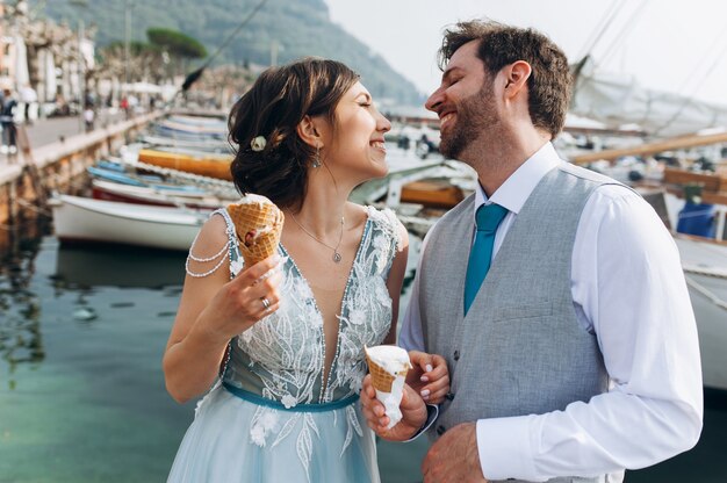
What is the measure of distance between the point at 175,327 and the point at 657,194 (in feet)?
23.2

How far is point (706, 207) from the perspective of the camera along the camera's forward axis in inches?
347

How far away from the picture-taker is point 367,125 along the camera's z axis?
6.89ft

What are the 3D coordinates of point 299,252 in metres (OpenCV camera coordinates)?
(-0.20, 0.03, 2.10)

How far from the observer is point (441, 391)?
1691 mm

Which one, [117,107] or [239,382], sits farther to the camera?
[117,107]

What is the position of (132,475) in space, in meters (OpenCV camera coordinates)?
(-1.67, 1.69, 4.89)

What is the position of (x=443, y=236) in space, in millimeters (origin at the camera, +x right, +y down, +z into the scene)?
(232, -15, 1973)

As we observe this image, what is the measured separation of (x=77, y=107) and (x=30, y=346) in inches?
1570

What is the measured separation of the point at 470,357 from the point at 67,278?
1109 cm

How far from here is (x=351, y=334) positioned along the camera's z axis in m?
2.04

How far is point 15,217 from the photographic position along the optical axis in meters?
15.0

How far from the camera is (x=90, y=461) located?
5.06m

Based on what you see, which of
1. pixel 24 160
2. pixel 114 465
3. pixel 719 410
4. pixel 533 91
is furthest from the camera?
pixel 24 160

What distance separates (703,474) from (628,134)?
25518mm

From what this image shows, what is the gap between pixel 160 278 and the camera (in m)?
11.7

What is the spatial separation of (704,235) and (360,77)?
8.00 meters

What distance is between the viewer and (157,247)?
42.5 ft

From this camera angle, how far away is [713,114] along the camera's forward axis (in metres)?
9.82

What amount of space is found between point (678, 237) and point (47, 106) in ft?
132

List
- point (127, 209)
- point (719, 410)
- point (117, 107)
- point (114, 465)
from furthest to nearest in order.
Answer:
point (117, 107) → point (127, 209) → point (719, 410) → point (114, 465)

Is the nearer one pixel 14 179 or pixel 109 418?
pixel 109 418

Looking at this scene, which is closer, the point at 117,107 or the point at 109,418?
the point at 109,418
